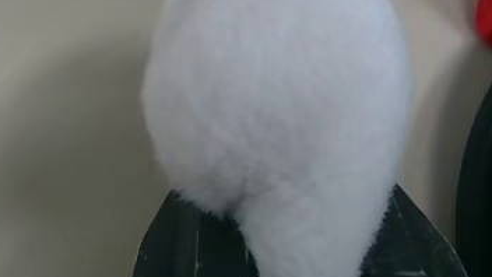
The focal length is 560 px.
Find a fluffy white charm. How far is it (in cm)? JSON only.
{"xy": [277, 88], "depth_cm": 6.0}
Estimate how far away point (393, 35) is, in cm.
6.8
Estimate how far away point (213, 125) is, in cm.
6.1
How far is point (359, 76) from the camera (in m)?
0.062
